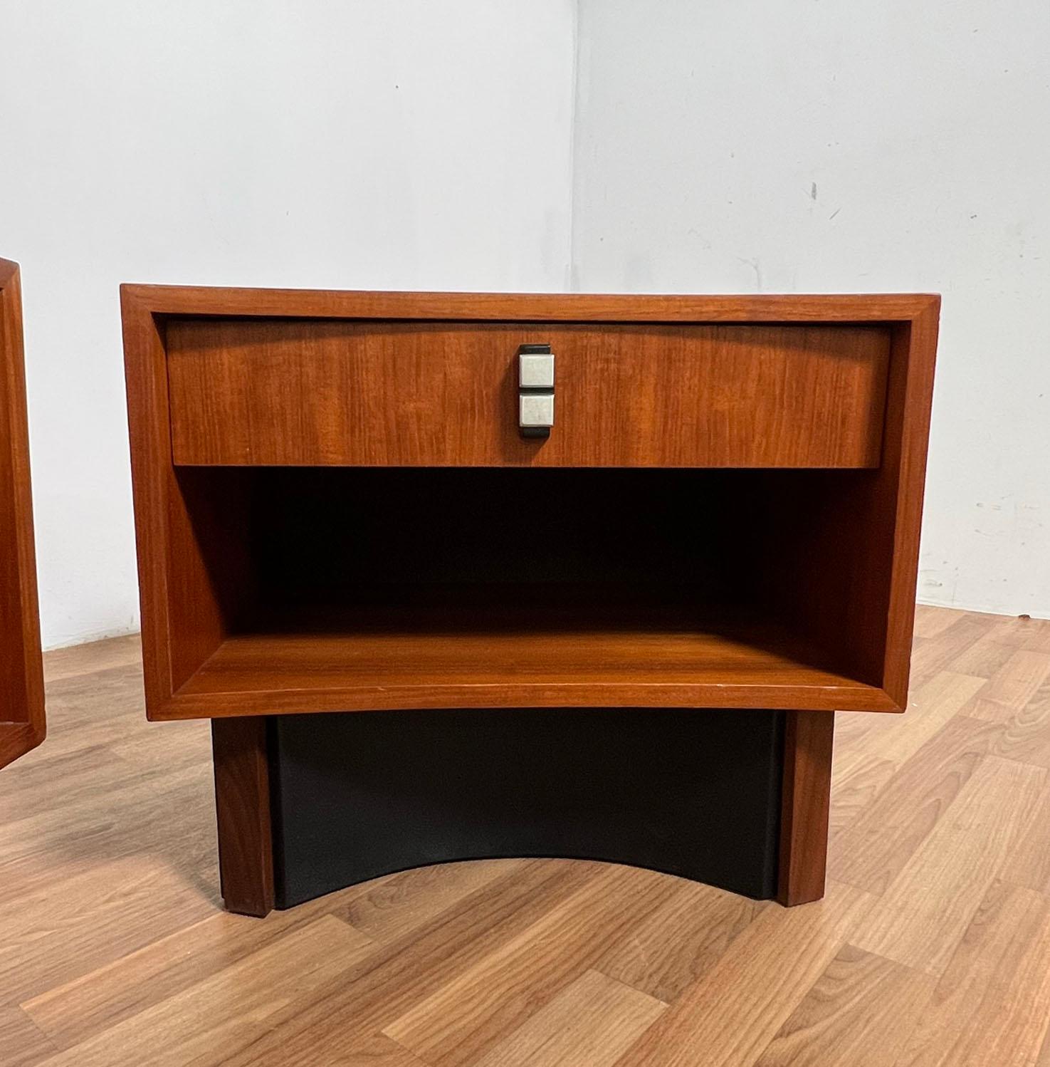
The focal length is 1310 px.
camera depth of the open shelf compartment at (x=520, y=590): 46.5 inches
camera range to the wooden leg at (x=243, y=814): 39.1 inches
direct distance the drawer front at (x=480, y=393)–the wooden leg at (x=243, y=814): 14.7 inches
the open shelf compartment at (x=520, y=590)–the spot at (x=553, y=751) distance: 6.7 inches
